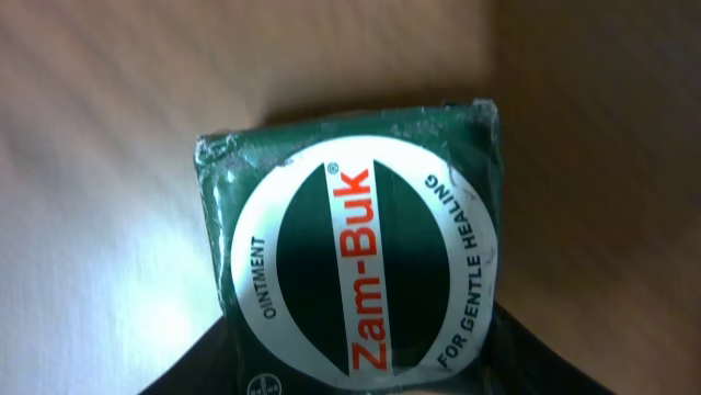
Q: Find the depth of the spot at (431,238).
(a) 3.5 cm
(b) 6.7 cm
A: b
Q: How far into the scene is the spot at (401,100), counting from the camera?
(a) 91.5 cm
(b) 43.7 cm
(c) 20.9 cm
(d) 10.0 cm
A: d
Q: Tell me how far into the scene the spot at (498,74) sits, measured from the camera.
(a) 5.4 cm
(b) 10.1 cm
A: b
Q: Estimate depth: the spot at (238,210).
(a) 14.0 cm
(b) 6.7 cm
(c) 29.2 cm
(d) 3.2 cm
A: b
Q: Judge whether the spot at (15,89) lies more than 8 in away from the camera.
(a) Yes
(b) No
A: b
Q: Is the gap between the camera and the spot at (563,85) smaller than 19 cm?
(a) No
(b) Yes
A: b
